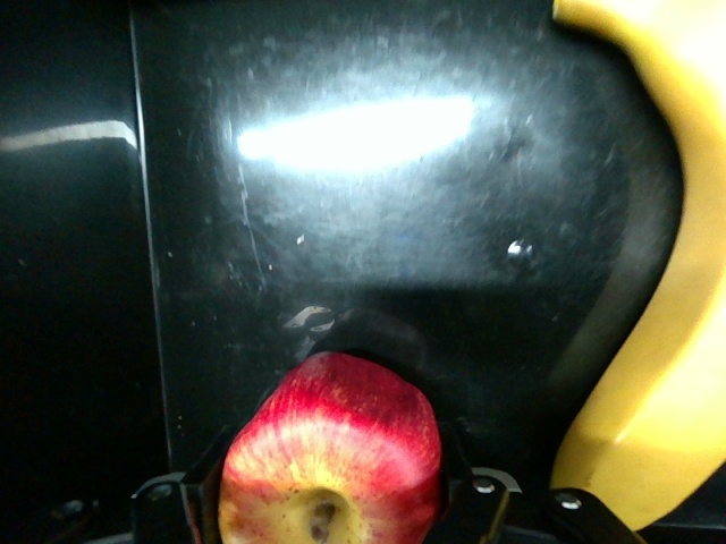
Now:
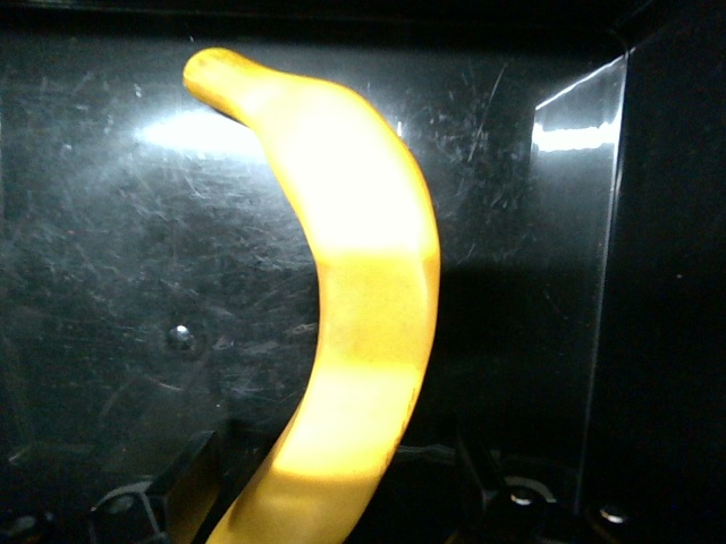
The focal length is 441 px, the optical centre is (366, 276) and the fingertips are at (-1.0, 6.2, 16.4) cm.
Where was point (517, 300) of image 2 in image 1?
out of view
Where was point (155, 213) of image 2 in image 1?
[507, 133]
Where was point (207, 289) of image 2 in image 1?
[549, 205]
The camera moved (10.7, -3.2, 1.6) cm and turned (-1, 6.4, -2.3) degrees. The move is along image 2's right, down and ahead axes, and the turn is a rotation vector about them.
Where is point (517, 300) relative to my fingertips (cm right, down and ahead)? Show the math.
Same point in image 1: out of view, so can't triangulate
Estimated depth ≈ 15.3 cm
Right of the camera = (x - centre x) * depth / focal length = (517 - 366) * 15.3 / 441 = 5.2 cm
Down from the camera = (y - centre y) * depth / focal length = (300 - 276) * 15.3 / 441 = 0.8 cm
Offset = (right, down, depth) - fingertips = (5.2, 0.8, 15.3) - (-1.0, 6.2, 16.4) = (6.2, -5.4, -1.1) cm
Would the fingertips close on that exact spot? no
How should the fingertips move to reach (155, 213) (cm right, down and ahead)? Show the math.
Same point in image 1: (507, 133)
Lens distortion: small
With the camera's turn undone = (507, 133) rotated by (1, -6.4, 2.3) degrees = (461, 133)
Parallax in x = 461 - 155 = 306 px
Pixels from centre = 461 - 366 = 95 px
Depth = (focal length * move right - pixels from centre * move ahead) / parallax = (441 * 10.7 - 95 * 1.6) / 306 = (4718.7 - 152) / 306 = 4566.7 / 306 = 14.9 cm
Right of the camera = (x - centre x) * depth / focal length = (155 - 366) * 14.9 / 441 = -7.1 cm
Down from the camera = (y - centre y) * depth / focal length = (213 - 276) * 14.9 / 441 = -2.1 cm
Offset = (right, down, depth) - fingertips = (-7.1, -2.1, 14.9) - (-1.0, 6.2, 16.4) = (-6.1, -8.3, -1.5) cm
Would the fingertips close on that exact spot? no
